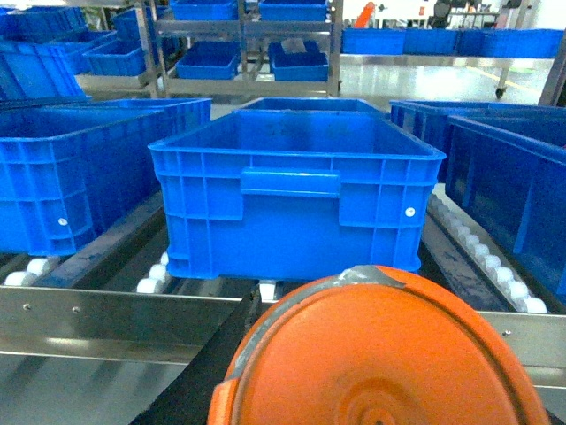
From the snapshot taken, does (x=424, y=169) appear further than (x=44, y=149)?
No

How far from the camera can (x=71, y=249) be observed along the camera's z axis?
0.484m

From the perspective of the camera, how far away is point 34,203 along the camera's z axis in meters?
0.455

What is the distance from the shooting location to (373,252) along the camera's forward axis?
16.13 inches

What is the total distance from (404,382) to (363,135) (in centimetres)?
72.1

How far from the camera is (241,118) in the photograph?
0.760 metres

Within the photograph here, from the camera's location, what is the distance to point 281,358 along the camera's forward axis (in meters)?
0.084

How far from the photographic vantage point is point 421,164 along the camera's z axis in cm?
36.3

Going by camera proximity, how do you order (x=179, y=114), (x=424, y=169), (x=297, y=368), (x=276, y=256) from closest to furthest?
(x=297, y=368) → (x=424, y=169) → (x=276, y=256) → (x=179, y=114)

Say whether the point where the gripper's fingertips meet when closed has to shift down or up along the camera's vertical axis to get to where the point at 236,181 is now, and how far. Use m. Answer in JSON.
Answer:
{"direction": "up", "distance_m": 0.065}

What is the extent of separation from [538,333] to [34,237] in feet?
2.044

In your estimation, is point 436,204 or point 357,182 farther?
point 436,204

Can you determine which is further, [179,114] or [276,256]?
[179,114]

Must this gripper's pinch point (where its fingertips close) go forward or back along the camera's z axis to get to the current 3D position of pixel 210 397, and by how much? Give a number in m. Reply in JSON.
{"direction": "back", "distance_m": 0.040}

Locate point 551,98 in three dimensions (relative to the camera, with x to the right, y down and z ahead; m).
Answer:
(0.733, -0.341, 0.984)

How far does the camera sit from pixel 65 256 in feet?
1.656

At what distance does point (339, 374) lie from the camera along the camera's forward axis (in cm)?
8.2

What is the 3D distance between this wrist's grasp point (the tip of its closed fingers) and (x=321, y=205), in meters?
0.292

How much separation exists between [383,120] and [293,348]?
676 millimetres

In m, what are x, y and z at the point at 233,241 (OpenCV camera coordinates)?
(-0.065, 0.024, 0.417)

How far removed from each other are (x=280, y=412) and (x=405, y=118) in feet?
3.385

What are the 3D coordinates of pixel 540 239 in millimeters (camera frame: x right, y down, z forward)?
(326, 24, 456)

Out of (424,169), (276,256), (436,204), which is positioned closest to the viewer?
(424,169)

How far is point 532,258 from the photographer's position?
1.550ft

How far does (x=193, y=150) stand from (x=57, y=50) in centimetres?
121.3

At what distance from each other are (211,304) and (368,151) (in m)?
0.520

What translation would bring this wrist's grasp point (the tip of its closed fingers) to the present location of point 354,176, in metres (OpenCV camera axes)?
(0.060, -0.069, 0.271)
